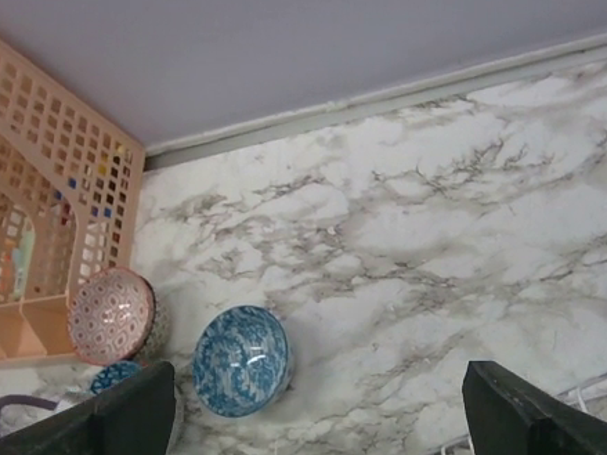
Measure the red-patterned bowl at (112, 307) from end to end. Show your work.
Physical span ≈ 11.5 cm
Opposite edges: (99, 364), (123, 268)
Apparent span = √((123 − 99)² + (364 − 268)²) = 99 px
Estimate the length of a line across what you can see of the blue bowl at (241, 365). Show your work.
Physical span ≈ 11.8 cm
Opposite edges: (242, 306), (242, 416)
Apparent span = 416 − 306 = 110 px
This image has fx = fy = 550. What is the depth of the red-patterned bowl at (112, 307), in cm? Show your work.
Depth = focal length × physical span ÷ apparent span = 550 × 11.5 ÷ 99 = 63.9 cm
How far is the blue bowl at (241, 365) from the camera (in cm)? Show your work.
Depth = focal length × physical span ÷ apparent span = 550 × 11.8 ÷ 110 = 59.0 cm
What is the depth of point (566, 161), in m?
0.55
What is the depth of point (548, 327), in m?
0.51
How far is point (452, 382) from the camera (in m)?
0.53
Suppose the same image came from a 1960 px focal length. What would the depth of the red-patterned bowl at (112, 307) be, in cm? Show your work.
Depth = focal length × physical span ÷ apparent span = 1960 × 11.5 ÷ 99 = 227.7 cm
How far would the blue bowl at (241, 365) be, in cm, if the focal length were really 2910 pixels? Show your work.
Depth = focal length × physical span ÷ apparent span = 2910 × 11.8 ÷ 110 = 312.2 cm
